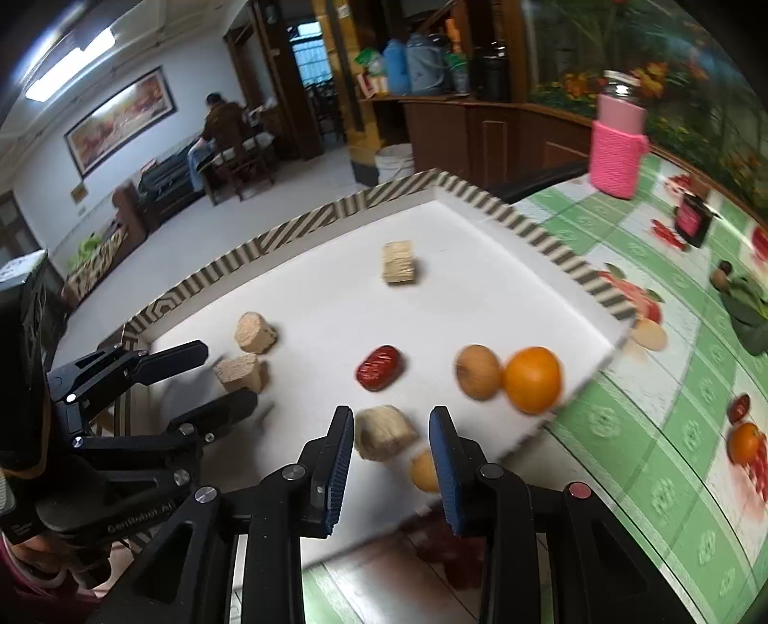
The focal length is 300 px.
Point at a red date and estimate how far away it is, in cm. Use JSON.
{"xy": [379, 369], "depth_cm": 16.2}
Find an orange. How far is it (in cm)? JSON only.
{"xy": [532, 376], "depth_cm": 13.2}
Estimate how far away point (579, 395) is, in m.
0.152
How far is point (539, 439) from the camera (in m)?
0.142
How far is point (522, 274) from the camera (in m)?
0.209
